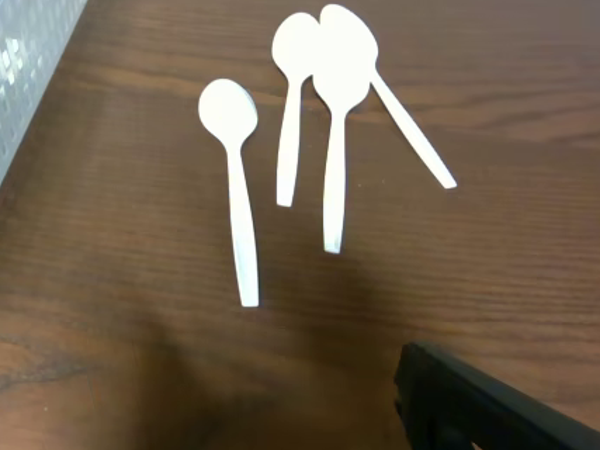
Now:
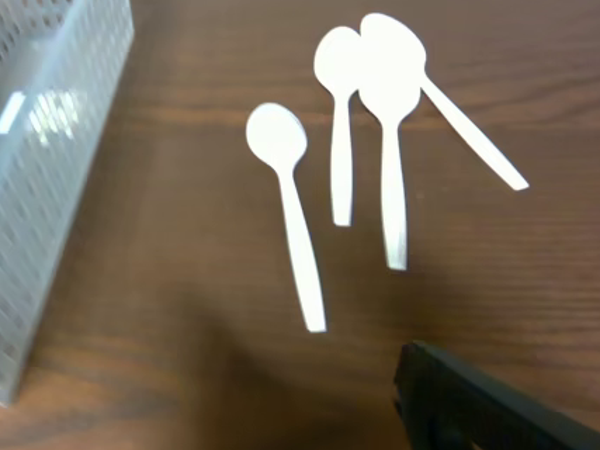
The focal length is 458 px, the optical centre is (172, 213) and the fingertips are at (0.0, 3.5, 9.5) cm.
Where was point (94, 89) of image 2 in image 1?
[44, 39]
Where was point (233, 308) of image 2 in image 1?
[168, 278]
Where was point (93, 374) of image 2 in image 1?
[14, 336]
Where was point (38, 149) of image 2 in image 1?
out of view
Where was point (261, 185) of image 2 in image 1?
[208, 158]
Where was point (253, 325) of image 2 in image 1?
[186, 296]
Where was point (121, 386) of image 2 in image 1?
[42, 349]
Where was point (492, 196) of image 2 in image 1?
[424, 191]
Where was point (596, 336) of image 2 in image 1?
[500, 327]
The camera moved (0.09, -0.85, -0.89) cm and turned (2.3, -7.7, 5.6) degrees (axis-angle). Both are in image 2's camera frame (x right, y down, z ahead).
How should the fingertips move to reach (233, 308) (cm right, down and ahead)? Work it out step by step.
In image 1: (168, 278)
Lens distortion: small
Corrected for the turn = (168, 278) rotated by (-2.3, 7.7, -5.6) degrees = (237, 295)
Disparity in y = 295 - 308 = -13 px
Pixels from centre = 295 - 213 = 82 px
Depth = (focal length × move down - pixels from centre × move ahead) / disparity = (458 × (-0.85) - 82 × (-0.89)) / (-13) = (-389.3 - (-72.98)) / (-13) = -316.32 / (-13) = 24.3 cm
Right of the camera = (x - centre x) × depth / focal length = (233 - 172) × 24.3 / 458 = 3.2 cm
Down from the camera = (y - centre y) × depth / focal length = (308 - 213) × 24.3 / 458 = 5.0 cm
From the fingertips = (right, down, depth) - fingertips = (3.2, 5.0, 24.3) - (0.0, 3.5, 9.5) = (3.2, 1.5, 14.8) cm
Would closing now pinch that exact spot? no
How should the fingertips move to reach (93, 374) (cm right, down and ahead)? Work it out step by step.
In image 1: (14, 336)
Lens distortion: small
Corrected for the turn = (14, 336) rotated by (-2.3, 7.7, -5.6) degrees = (92, 363)
Disparity in y = 363 - 374 = -11 px
Pixels from centre = 363 - 213 = 150 px
Depth = (focal length × move down - pixels from centre × move ahead) / disparity = (458 × (-0.85) - 150 × (-0.89)) / (-11) = (-389.3 - (-133.5)) / (-11) = -255.8 / (-11) = 23.3 cm
Right of the camera = (x - centre x) × depth / focal length = (93 - 172) × 23.3 / 458 = -4.0 cm
Down from the camera = (y - centre y) × depth / focal length = (374 - 213) × 23.3 / 458 = 8.2 cm
From the fingertips = (right, down, depth) - fingertips = (-4.0, 8.2, 23.3) - (0.0, 3.5, 9.5) = (-4.0, 4.7, 13.8) cm
Would closing now pinch that exact spot? no
